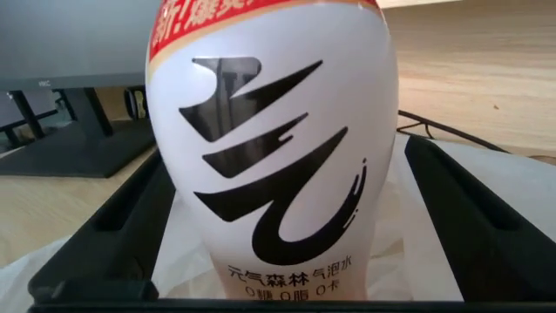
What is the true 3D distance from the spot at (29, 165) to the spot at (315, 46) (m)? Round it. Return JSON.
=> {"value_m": 0.51}
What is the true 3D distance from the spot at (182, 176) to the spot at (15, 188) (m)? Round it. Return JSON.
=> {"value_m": 0.43}
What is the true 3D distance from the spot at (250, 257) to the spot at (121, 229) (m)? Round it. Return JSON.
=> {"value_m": 0.03}
